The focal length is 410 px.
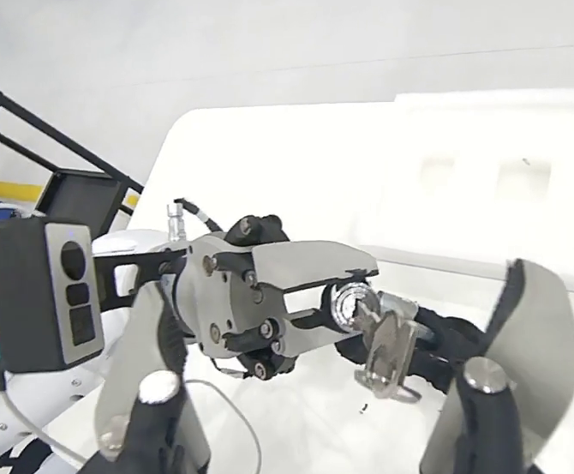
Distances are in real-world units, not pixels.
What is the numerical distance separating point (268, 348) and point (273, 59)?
1.656 meters

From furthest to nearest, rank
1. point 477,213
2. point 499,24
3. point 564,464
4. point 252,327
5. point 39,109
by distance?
point 39,109, point 499,24, point 477,213, point 564,464, point 252,327

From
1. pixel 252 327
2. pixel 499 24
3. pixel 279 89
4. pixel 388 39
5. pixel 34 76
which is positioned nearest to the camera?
pixel 252 327

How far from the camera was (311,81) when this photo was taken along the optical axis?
60.52 inches

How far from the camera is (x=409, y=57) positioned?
136.6cm

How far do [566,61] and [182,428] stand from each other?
1403 mm

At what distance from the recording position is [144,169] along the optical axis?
1.805 m

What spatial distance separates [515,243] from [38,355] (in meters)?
0.386

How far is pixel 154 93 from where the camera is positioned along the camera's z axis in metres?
2.004

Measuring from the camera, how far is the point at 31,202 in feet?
6.668

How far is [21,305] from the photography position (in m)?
0.186

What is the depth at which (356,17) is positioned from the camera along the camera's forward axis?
1568mm

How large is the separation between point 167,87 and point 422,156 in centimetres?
174.6

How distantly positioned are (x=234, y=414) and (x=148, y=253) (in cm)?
29.0

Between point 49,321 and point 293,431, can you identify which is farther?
point 293,431

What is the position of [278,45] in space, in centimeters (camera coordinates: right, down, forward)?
(-3.4, -75.6, 171.1)

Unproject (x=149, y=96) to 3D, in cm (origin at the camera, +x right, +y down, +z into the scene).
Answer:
(-63.4, -63.9, 201.8)

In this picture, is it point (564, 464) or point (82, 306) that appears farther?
point (564, 464)

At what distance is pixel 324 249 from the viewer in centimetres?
18.7

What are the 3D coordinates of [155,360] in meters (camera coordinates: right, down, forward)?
(-0.031, 0.029, 0.097)

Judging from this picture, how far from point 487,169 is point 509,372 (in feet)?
1.291

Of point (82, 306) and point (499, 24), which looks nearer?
point (82, 306)

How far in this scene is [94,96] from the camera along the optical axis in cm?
227.5
